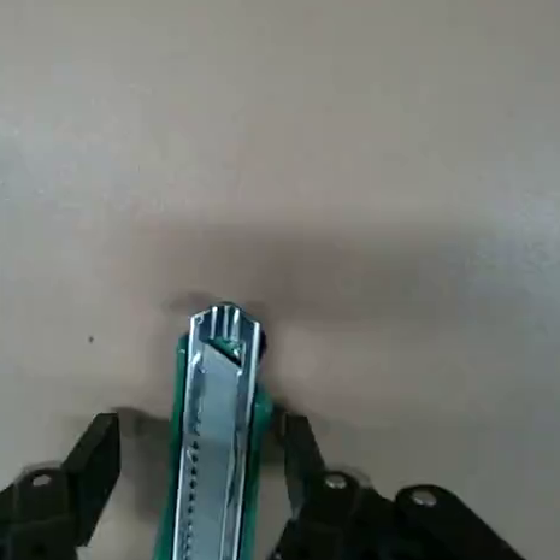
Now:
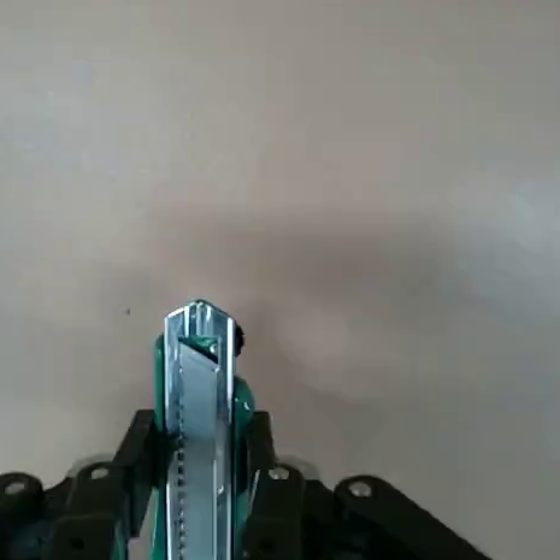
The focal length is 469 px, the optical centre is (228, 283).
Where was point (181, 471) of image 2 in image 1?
moved
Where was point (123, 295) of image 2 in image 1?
[85, 323]
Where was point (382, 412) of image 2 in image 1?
[426, 452]
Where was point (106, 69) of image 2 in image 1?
[46, 39]
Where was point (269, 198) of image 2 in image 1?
[261, 186]
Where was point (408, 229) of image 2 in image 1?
[443, 214]
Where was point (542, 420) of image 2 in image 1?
out of view
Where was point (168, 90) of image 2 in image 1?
[124, 61]
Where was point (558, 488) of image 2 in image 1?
out of view
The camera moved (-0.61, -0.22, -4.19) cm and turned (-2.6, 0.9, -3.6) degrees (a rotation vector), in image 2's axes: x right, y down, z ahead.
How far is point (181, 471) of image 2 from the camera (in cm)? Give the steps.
Same point in image 1: it moved, so can't triangulate
Depth by eye ≈ 14.2 cm
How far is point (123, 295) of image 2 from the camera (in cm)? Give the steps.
Same point in image 1: (85, 323)
Lens distortion: small
Corrected for the turn = (85, 323) rotated by (2.6, -0.9, 3.6) degrees = (76, 292)
Parallax in x = 76 - 123 = -47 px
Pixels from centre = 76 - 228 = -152 px
Depth = (focal length · move right - pixels from centre · move ahead) / parallax = (469 · (-0.61) - (-152) · (-4.19)) / (-47) = (-286.09 - 636.88) / (-47) = -922.97 / (-47) = 19.6 cm
